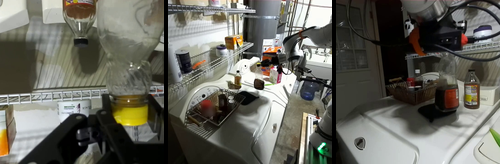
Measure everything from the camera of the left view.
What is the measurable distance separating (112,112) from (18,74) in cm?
63.6

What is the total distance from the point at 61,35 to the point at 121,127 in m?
0.668

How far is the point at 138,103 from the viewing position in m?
0.141

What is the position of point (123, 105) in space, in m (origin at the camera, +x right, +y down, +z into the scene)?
(0.036, 0.020, 0.142)

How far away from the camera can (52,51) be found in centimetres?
72.1

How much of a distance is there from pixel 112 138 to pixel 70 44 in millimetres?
666

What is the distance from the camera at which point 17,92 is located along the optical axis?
718mm

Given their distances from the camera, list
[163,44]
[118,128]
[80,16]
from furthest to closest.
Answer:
[163,44]
[80,16]
[118,128]

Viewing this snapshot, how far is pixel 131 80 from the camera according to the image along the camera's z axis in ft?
0.468

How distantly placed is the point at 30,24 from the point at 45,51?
118mm

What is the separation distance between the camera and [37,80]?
726 millimetres

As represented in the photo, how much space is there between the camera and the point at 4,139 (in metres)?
0.461

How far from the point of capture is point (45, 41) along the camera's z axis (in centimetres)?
71.2

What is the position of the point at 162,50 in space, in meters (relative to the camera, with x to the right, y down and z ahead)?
(0.290, -0.115, 0.579)

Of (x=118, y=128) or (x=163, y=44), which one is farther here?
(x=163, y=44)

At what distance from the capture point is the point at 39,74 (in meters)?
0.724

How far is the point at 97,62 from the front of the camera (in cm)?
75.0

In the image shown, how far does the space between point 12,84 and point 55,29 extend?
287 millimetres

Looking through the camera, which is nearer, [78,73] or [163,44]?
[163,44]

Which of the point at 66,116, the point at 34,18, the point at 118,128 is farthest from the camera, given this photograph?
the point at 34,18

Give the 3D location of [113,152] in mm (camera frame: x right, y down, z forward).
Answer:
(16, 36, 84)

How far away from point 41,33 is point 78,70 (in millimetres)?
215

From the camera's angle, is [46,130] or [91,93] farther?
[46,130]
